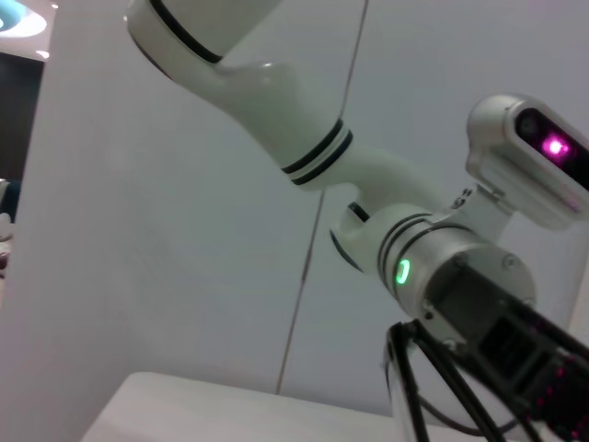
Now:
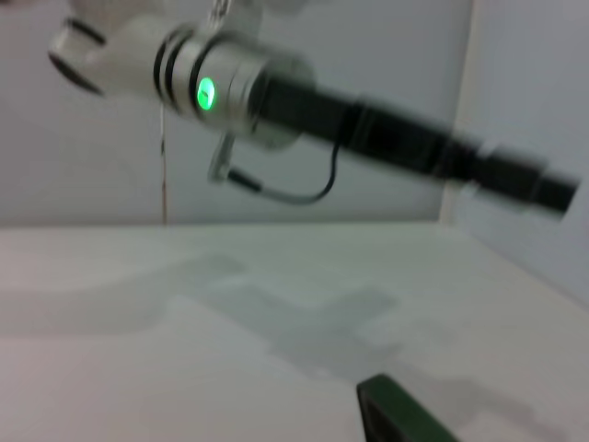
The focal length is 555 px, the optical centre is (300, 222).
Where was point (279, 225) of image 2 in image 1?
[381, 416]
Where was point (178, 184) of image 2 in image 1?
[298, 359]
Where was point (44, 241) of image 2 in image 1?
[181, 389]
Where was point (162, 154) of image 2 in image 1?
[291, 330]
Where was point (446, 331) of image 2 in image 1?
out of view
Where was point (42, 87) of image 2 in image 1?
[213, 260]
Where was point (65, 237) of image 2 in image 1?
[197, 388]
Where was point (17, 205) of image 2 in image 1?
[164, 352]
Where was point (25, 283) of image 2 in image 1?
[166, 424]
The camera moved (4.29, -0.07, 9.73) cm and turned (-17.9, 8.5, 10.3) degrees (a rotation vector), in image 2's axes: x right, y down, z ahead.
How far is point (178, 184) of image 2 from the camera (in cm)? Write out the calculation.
In image 1: (298, 359)
Lens distortion: small
Corrected for the turn = (298, 359) rotated by (17.9, -8.5, -10.3) degrees = (225, 189)
Disparity in x = 225 - 178 = 47 px
Pixels from centre = 225 - 300 = -75 px
Depth = (focal length * move right - pixels from centre * move ahead) / disparity = (555 * 4.29 - (-75) * 9.73) / 47 = (2380.95 - (-729.75)) / 47 = 3110.7 / 47 = 66.2 cm
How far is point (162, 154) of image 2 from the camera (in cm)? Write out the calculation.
In image 1: (291, 330)
Lens distortion: small
Corrected for the turn = (291, 330) rotated by (17.9, -8.5, -10.3) degrees = (212, 163)
Disparity in x = 212 - 162 = 50 px
Pixels from centre = 212 - 300 = -88 px
Depth = (focal length * move right - pixels from centre * move ahead) / disparity = (555 * 4.29 - (-88) * 9.73) / 50 = (2380.95 - (-856.24)) / 50 = 3237.19 / 50 = 64.7 cm
